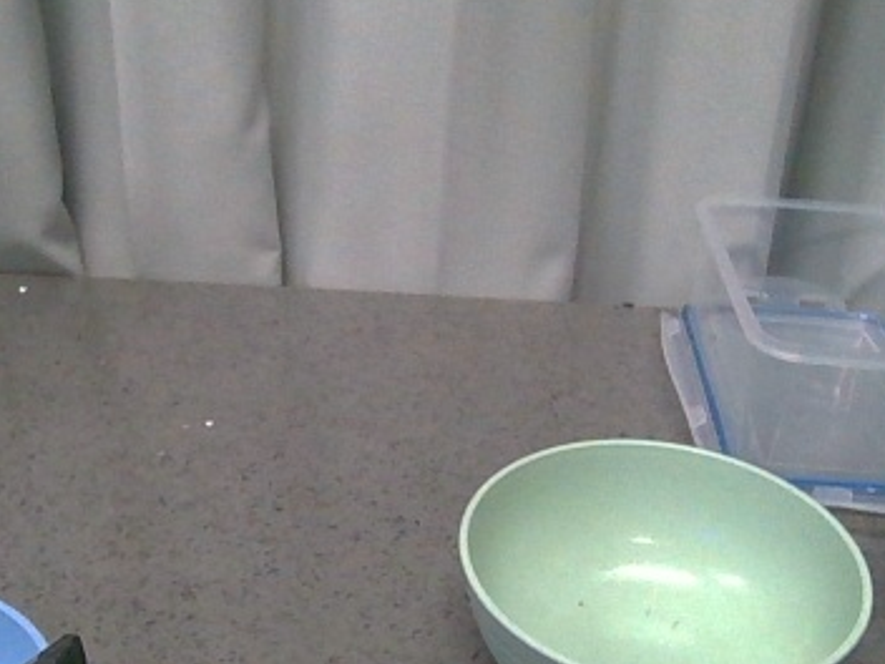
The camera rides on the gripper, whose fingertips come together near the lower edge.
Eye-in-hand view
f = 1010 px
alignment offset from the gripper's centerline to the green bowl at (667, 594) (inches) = 3.8 to the right / 7.0 down
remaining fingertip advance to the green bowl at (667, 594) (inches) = 9.1
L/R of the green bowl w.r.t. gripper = right
